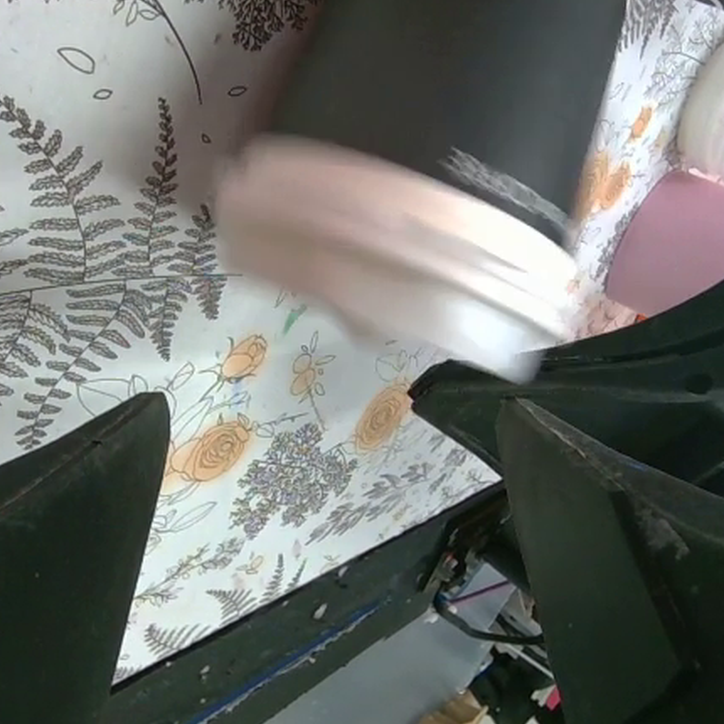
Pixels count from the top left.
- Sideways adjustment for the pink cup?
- 235 mm to the right.
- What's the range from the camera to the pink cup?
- About 429 mm.
